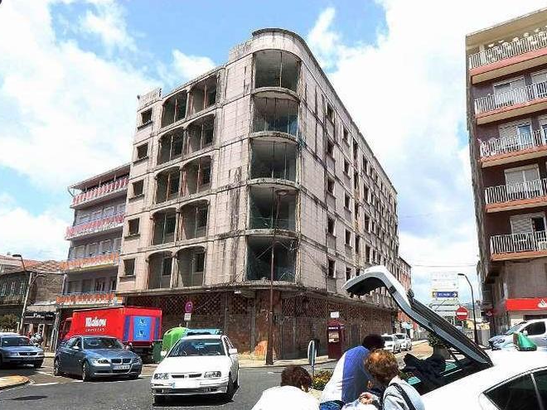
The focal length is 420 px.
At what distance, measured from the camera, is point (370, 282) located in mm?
4205

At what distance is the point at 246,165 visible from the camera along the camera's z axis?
2816 cm

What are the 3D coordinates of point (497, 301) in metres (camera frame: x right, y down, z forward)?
(15.42, 6.62, 29.49)

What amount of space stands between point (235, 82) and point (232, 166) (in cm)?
676

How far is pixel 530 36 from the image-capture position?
86.9 ft

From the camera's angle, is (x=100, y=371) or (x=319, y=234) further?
(x=319, y=234)

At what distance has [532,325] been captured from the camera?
16489 millimetres

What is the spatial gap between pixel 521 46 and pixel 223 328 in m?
25.2

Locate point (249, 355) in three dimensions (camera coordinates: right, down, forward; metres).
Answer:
(-1.42, 8.95, 25.00)

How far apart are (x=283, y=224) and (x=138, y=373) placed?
1605cm

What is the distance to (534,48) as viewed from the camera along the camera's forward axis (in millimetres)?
25458

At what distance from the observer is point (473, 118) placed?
28937mm

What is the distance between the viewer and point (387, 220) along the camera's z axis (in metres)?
56.2

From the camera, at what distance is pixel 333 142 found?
36.4 metres

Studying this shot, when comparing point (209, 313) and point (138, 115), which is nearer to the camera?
point (209, 313)

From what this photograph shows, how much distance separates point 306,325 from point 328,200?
33.5 ft

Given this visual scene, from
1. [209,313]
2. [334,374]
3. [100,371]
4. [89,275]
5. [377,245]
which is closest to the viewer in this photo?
[334,374]

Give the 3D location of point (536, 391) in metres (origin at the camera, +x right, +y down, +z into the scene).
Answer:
(1.85, 1.31, 3.02)

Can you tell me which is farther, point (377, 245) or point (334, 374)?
point (377, 245)

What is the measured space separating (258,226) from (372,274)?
23793mm

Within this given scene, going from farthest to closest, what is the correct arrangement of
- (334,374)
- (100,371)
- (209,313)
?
1. (209,313)
2. (100,371)
3. (334,374)

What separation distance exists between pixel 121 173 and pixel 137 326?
22037 mm

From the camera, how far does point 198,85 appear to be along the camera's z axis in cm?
3434
